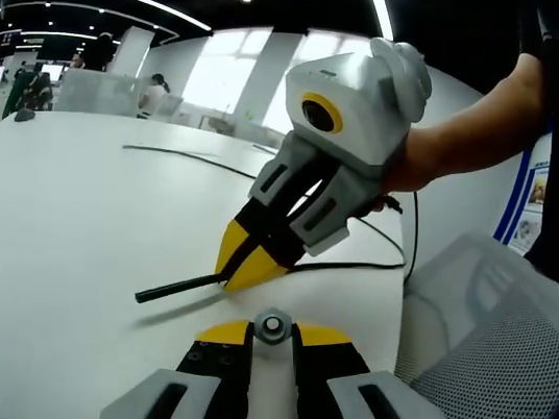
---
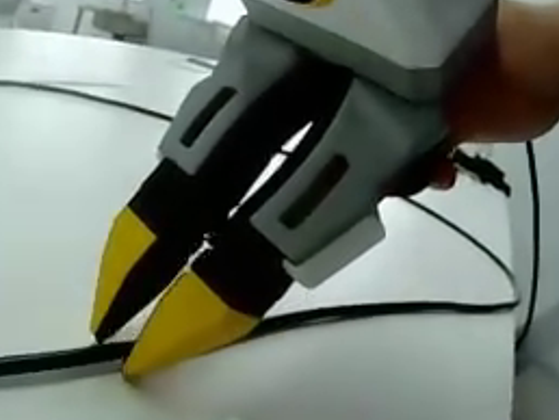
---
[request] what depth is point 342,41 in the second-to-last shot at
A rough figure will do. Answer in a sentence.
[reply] Point 342,41 in the second-to-last shot is at a depth of 2404 mm.
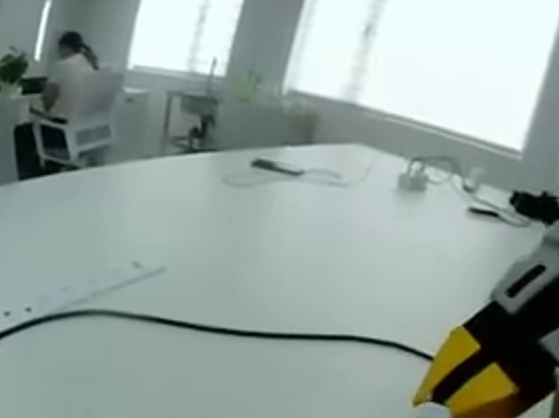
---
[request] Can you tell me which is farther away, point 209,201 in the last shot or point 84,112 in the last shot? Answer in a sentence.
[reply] Of the pair point 209,201 in the last shot and point 84,112 in the last shot, the one farther out is point 84,112 in the last shot.
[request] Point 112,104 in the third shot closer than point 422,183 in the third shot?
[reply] No
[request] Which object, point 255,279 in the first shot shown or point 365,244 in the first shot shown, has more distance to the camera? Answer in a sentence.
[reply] Out of point 255,279 in the first shot shown and point 365,244 in the first shot shown, the one further from the camera is point 365,244 in the first shot shown.
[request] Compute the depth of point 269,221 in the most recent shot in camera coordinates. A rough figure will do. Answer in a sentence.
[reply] Along the camera's viewing axis, point 269,221 in the most recent shot is 907 mm out.
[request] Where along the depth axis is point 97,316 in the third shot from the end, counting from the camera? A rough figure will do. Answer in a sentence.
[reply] Point 97,316 in the third shot from the end is at a depth of 87 mm.
